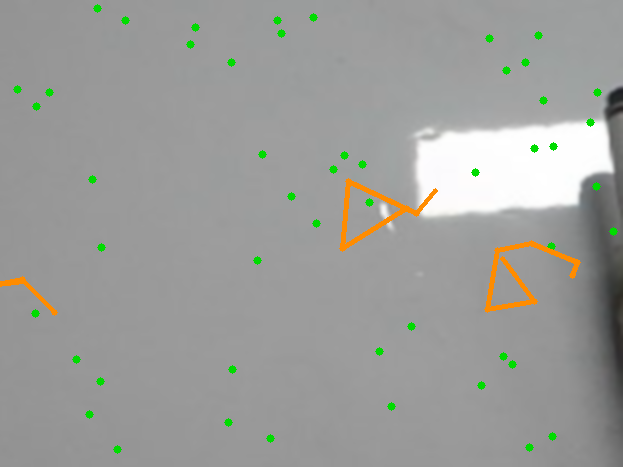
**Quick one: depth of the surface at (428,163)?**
32.5 centimetres, roughly.

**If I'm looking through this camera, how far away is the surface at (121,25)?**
The depth is 34.8 centimetres.

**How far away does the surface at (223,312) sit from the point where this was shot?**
Maybe 31.0 centimetres.

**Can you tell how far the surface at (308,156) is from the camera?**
32.8 centimetres.

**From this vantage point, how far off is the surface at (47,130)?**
I'd estimate 33.5 centimetres.

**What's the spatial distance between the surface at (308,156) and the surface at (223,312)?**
About 5.4 centimetres.

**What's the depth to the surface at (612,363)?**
It's roughly 29.7 centimetres from the lens.

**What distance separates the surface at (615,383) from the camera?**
I'd estimate 29.5 centimetres.

